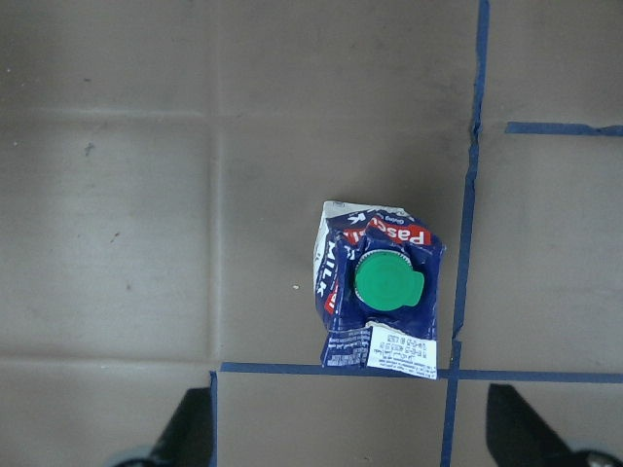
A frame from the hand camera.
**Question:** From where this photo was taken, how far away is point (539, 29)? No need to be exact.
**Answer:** It's about 39 centimetres away.

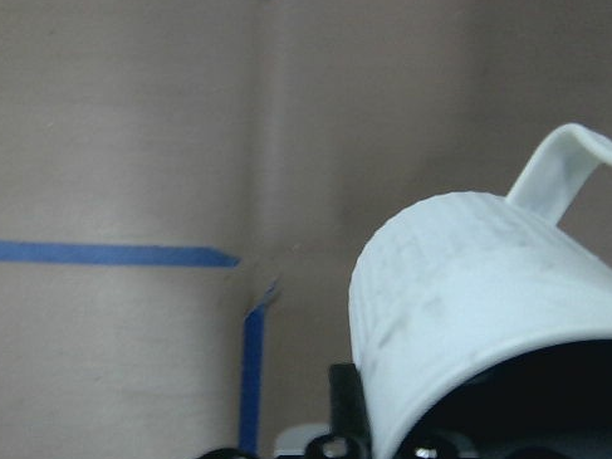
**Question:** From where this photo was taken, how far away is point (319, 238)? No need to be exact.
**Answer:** It's about 29 centimetres away.

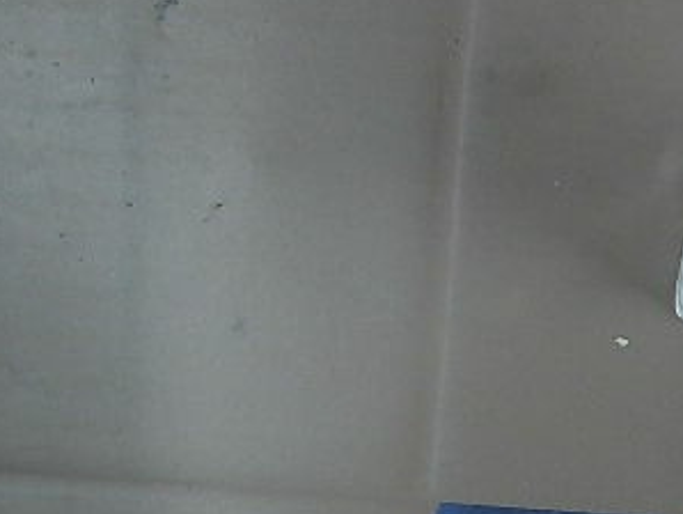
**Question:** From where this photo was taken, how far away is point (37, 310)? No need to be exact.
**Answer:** It's about 46 centimetres away.

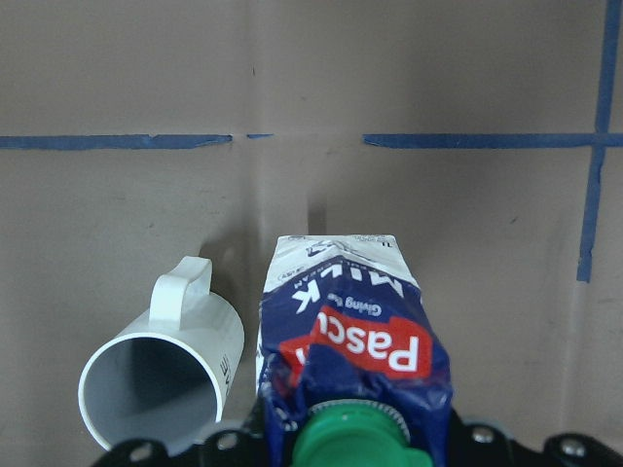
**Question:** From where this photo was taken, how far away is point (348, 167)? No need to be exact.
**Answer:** It's about 32 centimetres away.

